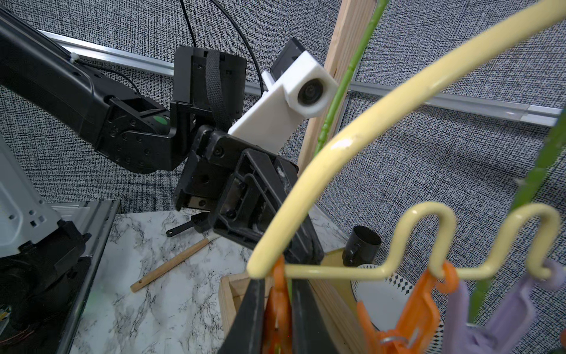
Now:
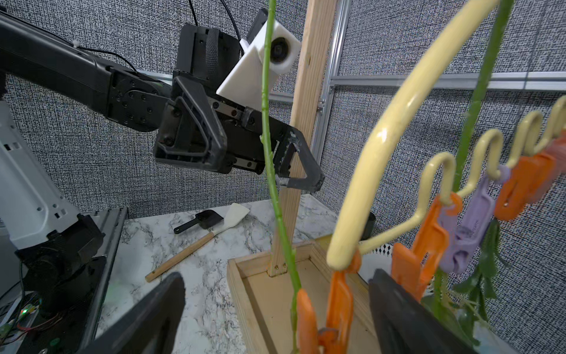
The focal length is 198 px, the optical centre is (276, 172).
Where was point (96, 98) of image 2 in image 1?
moved
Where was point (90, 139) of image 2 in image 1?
hidden
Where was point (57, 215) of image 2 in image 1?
[33, 223]
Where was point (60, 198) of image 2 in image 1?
[39, 203]
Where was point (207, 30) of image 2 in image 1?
moved
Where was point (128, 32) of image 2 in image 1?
[131, 12]
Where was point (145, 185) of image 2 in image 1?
[141, 178]
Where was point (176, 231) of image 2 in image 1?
[169, 234]
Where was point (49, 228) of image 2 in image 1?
[23, 239]
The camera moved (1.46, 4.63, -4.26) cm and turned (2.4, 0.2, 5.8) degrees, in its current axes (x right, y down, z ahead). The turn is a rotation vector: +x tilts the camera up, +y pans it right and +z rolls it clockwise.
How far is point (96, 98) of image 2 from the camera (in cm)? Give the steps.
Same point in image 1: it moved, so can't triangulate
Depth ≈ 23.2 cm
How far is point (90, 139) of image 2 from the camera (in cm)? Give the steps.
Same point in image 1: hidden, so can't triangulate
Depth ≈ 56.1 cm
